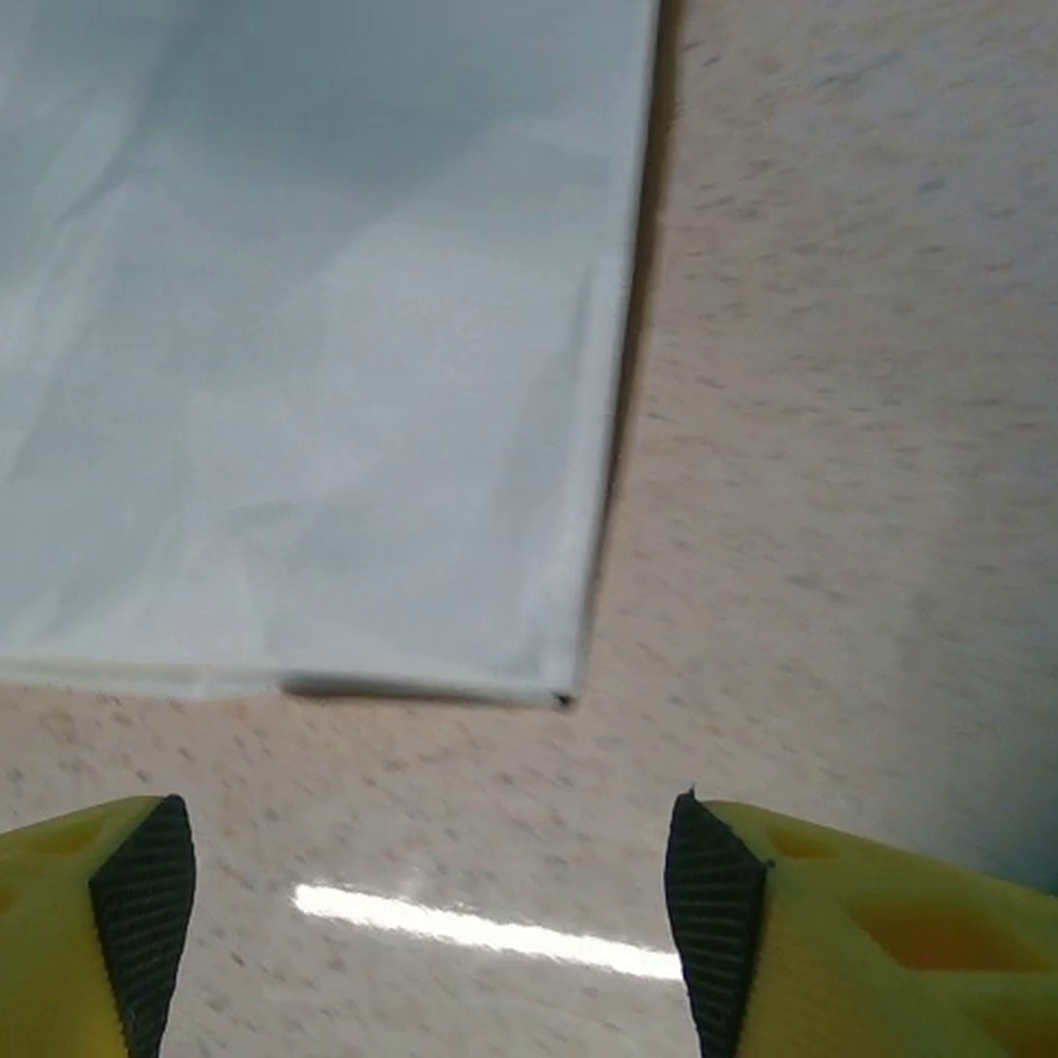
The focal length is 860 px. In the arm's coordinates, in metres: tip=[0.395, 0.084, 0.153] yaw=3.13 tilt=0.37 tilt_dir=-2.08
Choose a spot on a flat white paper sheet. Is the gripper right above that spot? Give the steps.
Flat white paper sheet: pixel (157, 331)
Spot straight below the gripper: (358, 638)
Error right in the picture: about -0.037 m
Error up in the picture: about 0.060 m
Picture right, in the arm's axes = (cos(yaw), sin(yaw)) = (cos(3.13), sin(3.13)) = (-1.000, 0.012)
Picture up, in the arm's axes = (-sin(yaw), cos(yaw)) = (-0.012, -1.000)
Move = error right * picture right + error up * picture up = -0.037 * (-1.000, 0.012) + 0.060 * (-0.012, -1.000) = (0.036, -0.060) m
Target = tip + move = (0.395, 0.084) + (0.036, -0.060) = (0.431, 0.024) m
Length of the move = sqrt(0.036^2 + (-0.060)^2) = 0.070 m
Lined up (within 0.02 m)? 0.070 >= 0.02, so no
